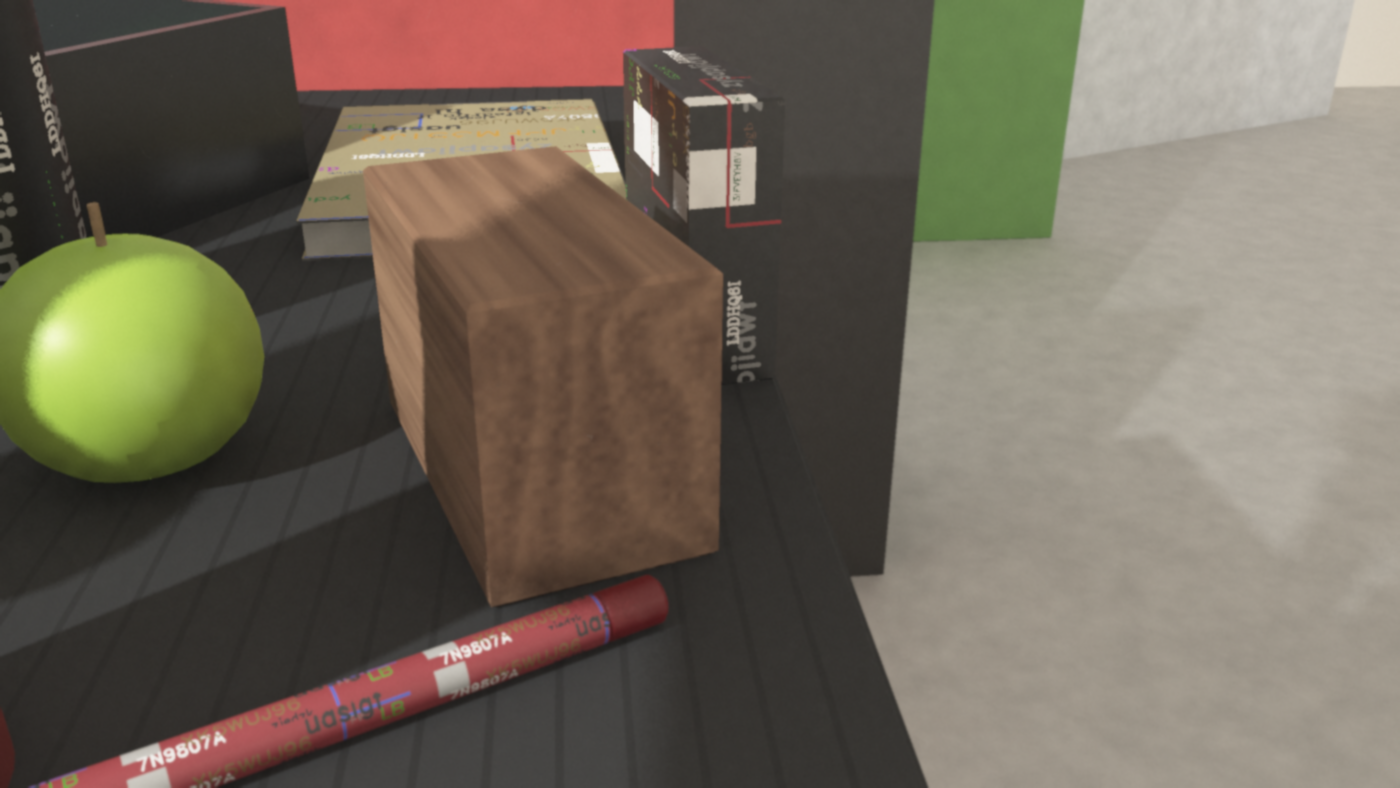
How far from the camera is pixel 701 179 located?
1.078ft

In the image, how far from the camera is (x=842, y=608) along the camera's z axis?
0.26 meters

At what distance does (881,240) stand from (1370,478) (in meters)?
1.14

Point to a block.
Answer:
[549, 367]

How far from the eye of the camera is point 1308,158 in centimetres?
405.8

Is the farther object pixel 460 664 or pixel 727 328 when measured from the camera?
pixel 727 328

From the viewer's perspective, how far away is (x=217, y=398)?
29.1cm

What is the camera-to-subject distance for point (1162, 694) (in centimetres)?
162.7

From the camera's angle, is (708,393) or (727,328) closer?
(708,393)

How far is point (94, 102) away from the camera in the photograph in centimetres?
43.8

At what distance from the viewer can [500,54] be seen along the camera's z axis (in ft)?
2.60

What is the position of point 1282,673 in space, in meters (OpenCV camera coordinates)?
(0.802, 0.385, 1.668)

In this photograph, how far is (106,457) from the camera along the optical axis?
282 mm

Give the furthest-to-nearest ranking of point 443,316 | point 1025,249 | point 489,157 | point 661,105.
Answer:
point 1025,249 > point 661,105 > point 489,157 > point 443,316

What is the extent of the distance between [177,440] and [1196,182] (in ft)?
12.95

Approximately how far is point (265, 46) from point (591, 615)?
14.35 inches

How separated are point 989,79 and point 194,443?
3.04 metres

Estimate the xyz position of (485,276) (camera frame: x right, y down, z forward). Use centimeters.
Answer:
(-4.3, -2.4, 24.3)
